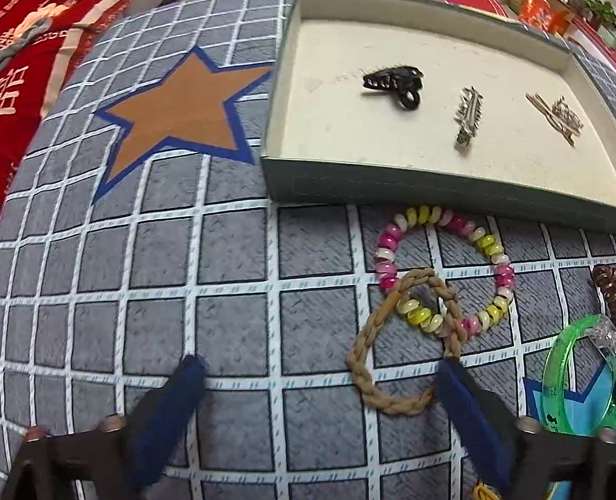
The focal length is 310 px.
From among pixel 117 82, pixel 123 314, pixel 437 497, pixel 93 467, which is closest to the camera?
pixel 93 467

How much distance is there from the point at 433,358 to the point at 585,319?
9.6 centimetres

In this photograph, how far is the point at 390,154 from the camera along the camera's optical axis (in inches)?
6.42

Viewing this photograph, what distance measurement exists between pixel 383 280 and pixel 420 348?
3.4 centimetres

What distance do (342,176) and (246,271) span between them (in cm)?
6.0

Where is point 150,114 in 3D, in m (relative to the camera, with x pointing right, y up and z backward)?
(-0.112, 0.098, -0.189)

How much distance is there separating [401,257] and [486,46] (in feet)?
0.82

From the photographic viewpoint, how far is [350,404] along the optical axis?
11.9 centimetres

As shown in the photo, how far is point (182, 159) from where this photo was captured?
0.17 meters

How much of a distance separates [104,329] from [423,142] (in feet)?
0.66

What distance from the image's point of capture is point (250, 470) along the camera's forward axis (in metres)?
0.11

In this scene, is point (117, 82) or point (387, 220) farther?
point (117, 82)

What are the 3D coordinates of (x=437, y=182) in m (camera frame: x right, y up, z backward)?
(0.056, 0.030, -0.127)

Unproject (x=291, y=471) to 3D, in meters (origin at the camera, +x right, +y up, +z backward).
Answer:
(-0.008, -0.092, -0.108)

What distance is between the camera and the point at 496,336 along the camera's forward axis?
0.417ft

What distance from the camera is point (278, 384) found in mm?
123

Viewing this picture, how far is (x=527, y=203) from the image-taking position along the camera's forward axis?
132 mm

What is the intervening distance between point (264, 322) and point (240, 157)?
0.300 ft

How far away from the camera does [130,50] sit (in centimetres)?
23.5

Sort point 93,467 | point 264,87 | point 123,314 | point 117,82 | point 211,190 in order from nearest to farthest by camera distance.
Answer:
point 93,467
point 123,314
point 211,190
point 264,87
point 117,82

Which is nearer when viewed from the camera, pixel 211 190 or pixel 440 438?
pixel 440 438

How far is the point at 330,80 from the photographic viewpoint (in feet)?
0.62

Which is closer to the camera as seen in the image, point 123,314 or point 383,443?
point 383,443
